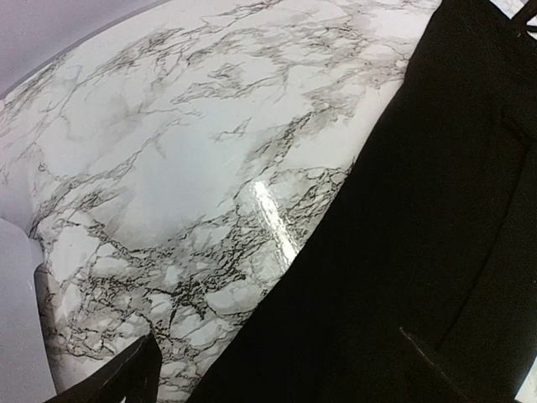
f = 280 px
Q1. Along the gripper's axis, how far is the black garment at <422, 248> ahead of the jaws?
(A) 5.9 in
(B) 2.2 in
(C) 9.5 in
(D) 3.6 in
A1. (D) 3.6 in

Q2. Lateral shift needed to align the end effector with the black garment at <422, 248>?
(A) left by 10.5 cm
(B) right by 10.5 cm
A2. (B) right by 10.5 cm

